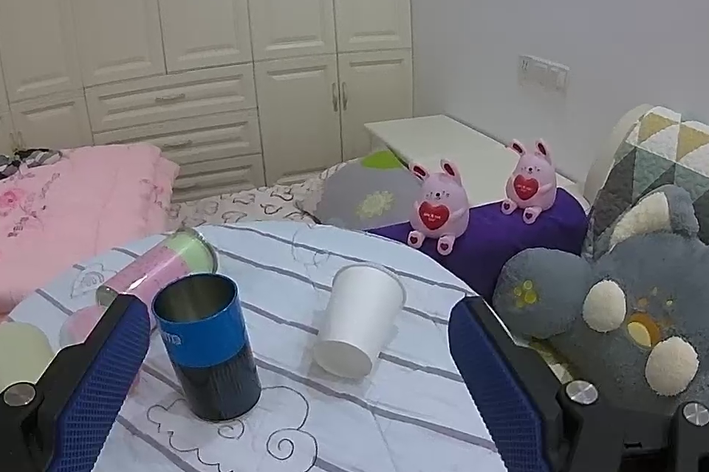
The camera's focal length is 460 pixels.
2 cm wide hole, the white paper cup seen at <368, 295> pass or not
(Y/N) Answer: N.
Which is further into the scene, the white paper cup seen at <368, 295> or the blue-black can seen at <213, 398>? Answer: white paper cup
